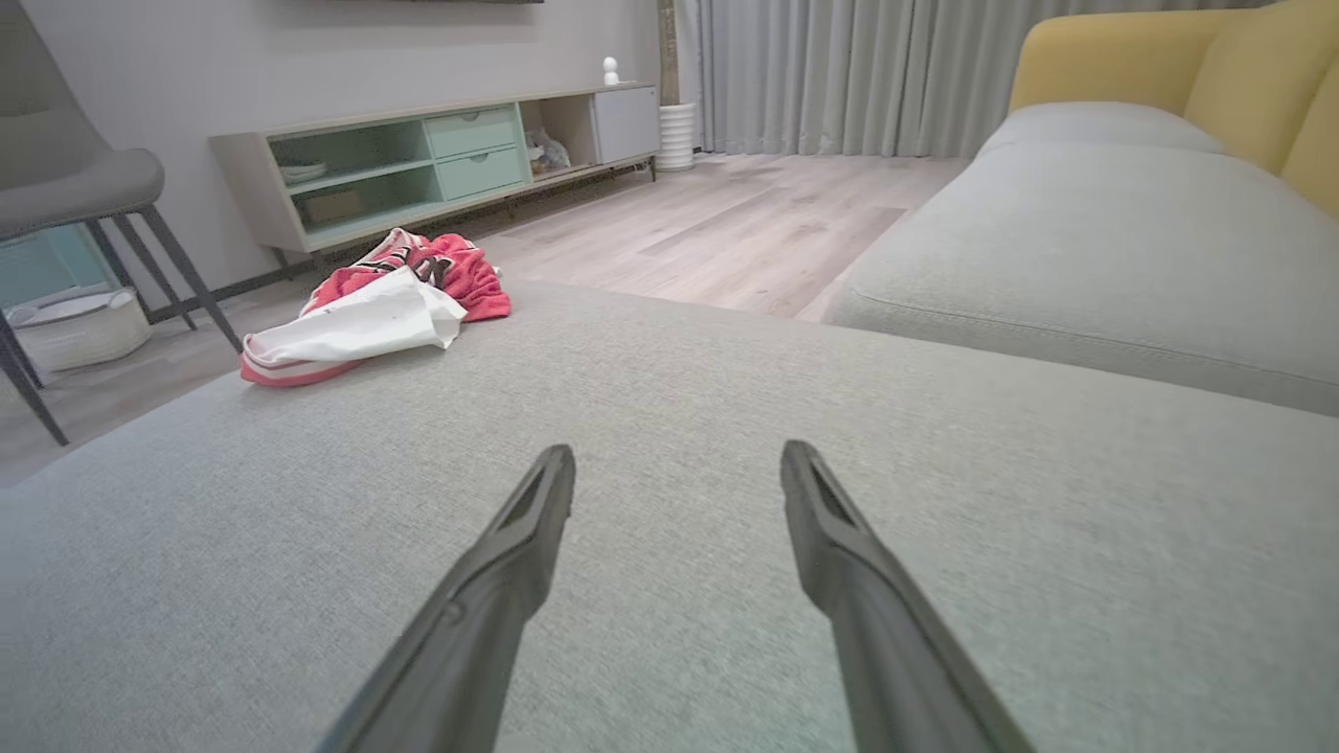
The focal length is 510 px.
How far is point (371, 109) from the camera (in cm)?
198.1
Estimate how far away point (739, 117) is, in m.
3.627
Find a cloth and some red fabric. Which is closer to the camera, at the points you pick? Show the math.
Cloth: pixel (392, 304), depth ≈ 38.0 cm
Red fabric: pixel (448, 263), depth ≈ 44.1 cm
Depths: 38.0 < 44.1
Closer to the camera: cloth
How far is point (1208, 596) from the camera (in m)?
0.167
